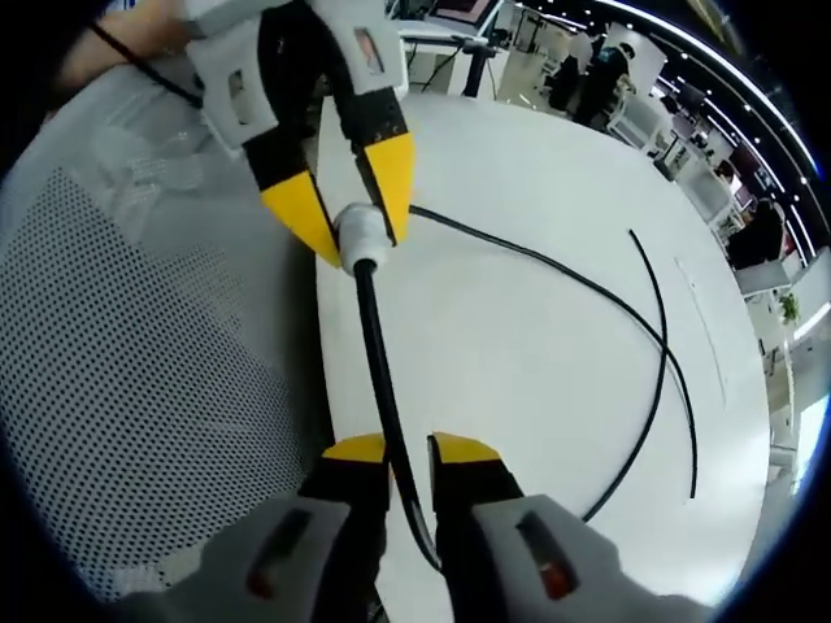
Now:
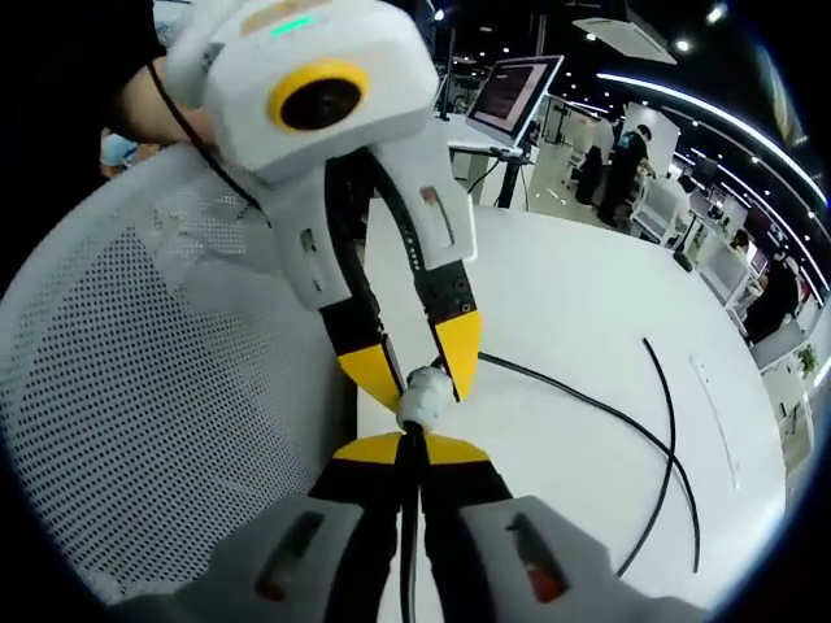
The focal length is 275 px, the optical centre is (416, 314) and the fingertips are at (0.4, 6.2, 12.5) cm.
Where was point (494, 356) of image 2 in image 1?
[456, 223]
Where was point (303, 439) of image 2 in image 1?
[273, 357]
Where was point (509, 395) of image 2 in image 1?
[476, 262]
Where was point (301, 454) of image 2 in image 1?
[273, 375]
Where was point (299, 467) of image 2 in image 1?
[273, 390]
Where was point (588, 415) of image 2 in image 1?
[570, 290]
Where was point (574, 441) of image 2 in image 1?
[556, 315]
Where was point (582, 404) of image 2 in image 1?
[561, 277]
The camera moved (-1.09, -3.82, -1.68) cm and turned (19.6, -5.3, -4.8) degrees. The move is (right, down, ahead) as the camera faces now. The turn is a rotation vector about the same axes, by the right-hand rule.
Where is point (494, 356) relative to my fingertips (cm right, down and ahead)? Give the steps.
In image 1: (456, 223)
Lens distortion: too large to triangulate
Depth ≈ 28.0 cm
Right of the camera ≈ 8.2 cm
Down from the camera ≈ 4.4 cm
Offset = (right, down, depth) − fingertips = (8.2, 4.4, 28.0) − (0.4, 6.2, 12.5) = (7.8, -1.8, 15.5) cm
Would closing now pinch that exact spot? no
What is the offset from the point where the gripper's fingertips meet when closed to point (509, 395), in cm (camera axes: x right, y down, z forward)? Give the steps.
In image 1: (476, 262)
Lens distortion: too large to triangulate
Depth ≈ 25.3 cm
Right of the camera ≈ 9.2 cm
Down from the camera ≈ 8.0 cm
Offset = (right, down, depth) − fingertips = (9.2, 8.0, 25.3) − (0.4, 6.2, 12.5) = (8.8, 1.8, 12.8) cm
Would closing now pinch that exact spot? no
